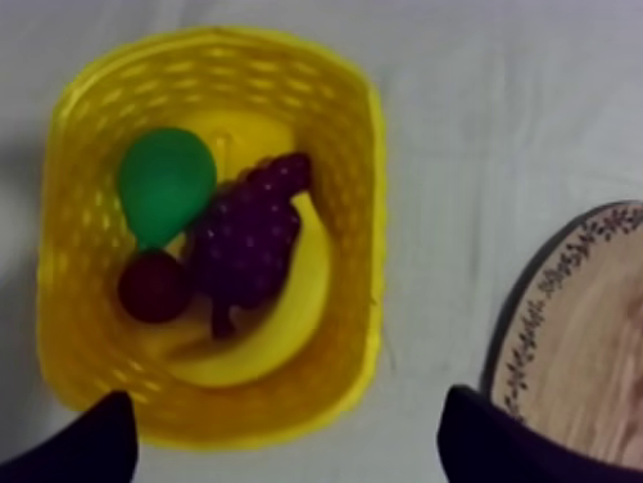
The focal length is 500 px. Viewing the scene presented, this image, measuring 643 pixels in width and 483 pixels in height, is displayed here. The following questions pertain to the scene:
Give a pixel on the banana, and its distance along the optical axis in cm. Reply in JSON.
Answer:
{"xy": [312, 276], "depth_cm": 32.3}

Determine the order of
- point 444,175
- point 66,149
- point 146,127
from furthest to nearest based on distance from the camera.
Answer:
point 444,175, point 146,127, point 66,149

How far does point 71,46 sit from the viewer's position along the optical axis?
357mm

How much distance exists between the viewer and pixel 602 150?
0.41 metres

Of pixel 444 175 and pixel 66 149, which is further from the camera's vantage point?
pixel 444 175

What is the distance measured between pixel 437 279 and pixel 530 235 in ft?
0.31

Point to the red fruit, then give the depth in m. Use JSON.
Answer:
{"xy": [152, 285], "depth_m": 0.312}

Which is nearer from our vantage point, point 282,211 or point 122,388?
point 122,388

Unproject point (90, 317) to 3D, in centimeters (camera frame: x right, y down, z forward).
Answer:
(-14.6, 4.9, 28.8)

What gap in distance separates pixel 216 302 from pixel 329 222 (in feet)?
0.30

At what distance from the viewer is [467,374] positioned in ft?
1.28

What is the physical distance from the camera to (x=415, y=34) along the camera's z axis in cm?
39.4

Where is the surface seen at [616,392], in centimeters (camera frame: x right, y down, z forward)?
(29.2, 14.4, 40.6)

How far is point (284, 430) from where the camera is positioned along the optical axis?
252mm

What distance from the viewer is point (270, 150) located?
0.35 m

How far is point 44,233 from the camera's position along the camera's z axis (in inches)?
9.70

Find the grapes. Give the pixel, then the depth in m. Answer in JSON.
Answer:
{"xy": [249, 238], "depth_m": 0.314}

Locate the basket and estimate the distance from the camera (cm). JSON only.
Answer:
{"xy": [363, 193], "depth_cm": 27.5}

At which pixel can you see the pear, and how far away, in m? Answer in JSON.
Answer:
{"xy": [164, 180], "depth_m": 0.297}

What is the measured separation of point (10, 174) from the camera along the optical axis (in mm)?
350

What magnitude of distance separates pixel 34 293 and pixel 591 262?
481 millimetres

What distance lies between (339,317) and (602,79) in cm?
35.8
